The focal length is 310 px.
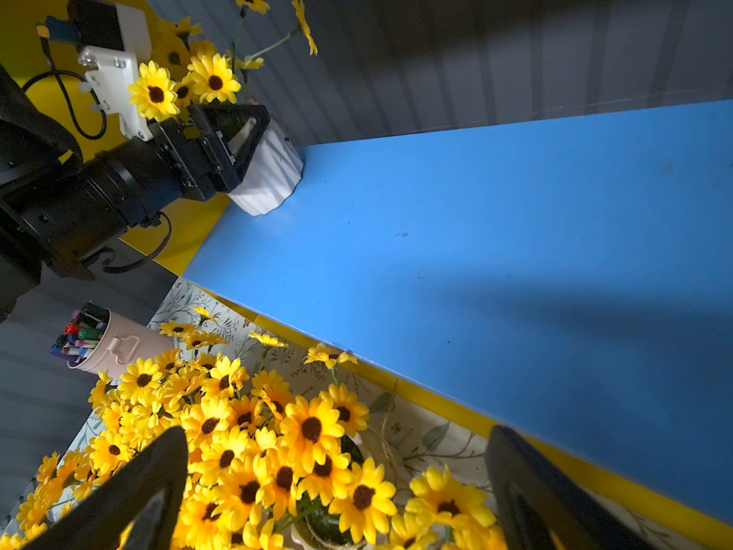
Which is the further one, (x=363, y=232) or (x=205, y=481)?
(x=363, y=232)

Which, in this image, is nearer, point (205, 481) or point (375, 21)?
point (205, 481)

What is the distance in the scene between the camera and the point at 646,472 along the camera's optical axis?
0.13 m

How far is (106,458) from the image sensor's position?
270 millimetres

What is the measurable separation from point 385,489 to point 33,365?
0.68 m

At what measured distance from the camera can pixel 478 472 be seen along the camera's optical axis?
272 mm

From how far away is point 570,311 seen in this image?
0.17 m

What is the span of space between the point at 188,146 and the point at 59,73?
0.13 meters

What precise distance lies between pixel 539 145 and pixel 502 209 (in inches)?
2.14

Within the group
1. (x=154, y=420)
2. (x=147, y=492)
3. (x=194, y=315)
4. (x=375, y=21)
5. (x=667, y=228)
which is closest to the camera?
(x=147, y=492)

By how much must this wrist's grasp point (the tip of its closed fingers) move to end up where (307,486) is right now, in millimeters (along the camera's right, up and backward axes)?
(-26, -59, -73)

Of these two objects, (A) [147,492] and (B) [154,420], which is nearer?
(A) [147,492]

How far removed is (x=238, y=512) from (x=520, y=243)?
207mm

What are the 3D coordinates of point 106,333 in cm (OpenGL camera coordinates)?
(-39.4, -8.3, -43.6)

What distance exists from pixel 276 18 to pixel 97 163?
1.263ft

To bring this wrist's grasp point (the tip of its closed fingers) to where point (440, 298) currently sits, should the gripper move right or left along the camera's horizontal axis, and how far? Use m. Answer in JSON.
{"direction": "right", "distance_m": 0.054}

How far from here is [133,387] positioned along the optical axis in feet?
0.92

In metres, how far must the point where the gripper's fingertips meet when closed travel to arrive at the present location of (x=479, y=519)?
0.10

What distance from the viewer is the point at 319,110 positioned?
0.58 metres

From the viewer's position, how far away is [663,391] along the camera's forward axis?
0.461 feet

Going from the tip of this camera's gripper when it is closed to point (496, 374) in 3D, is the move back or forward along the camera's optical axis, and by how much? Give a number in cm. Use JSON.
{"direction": "forward", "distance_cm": 7.3}

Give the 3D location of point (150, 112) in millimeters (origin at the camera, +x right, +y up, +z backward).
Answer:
(-169, 118, -226)

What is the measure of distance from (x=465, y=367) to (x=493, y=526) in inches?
2.59

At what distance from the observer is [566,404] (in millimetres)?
151

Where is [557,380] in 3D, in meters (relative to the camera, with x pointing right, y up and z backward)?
(0.091, -0.047, -0.157)

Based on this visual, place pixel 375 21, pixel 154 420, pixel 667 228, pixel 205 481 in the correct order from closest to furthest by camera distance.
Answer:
pixel 667 228 < pixel 205 481 < pixel 154 420 < pixel 375 21

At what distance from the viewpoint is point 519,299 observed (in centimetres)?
18.2
